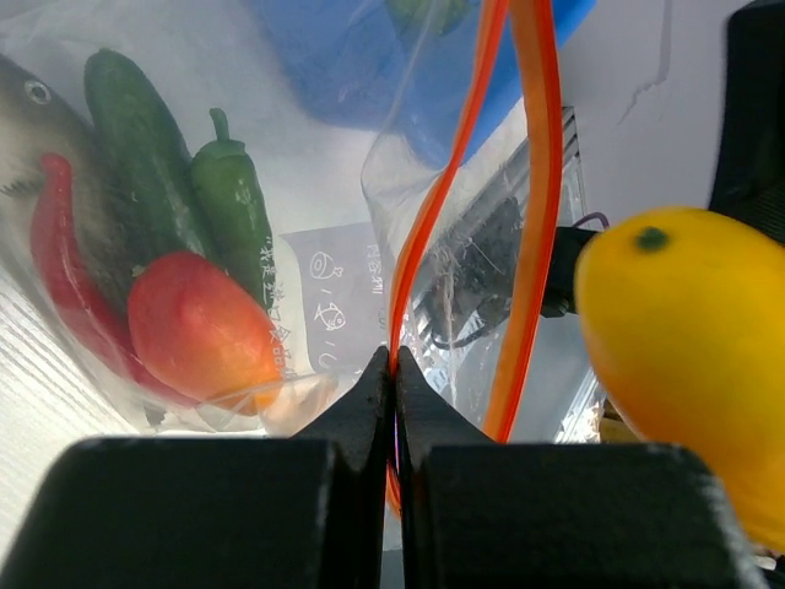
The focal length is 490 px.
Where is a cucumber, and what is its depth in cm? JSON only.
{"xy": [140, 149], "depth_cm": 27.4}
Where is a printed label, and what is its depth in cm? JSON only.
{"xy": [326, 301], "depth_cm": 38.9}
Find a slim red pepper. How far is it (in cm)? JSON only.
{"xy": [61, 270], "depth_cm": 25.7}
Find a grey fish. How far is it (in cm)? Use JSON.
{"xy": [23, 135], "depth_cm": 23.8}
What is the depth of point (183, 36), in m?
0.286
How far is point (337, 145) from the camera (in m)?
0.380
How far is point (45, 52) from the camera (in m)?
0.239
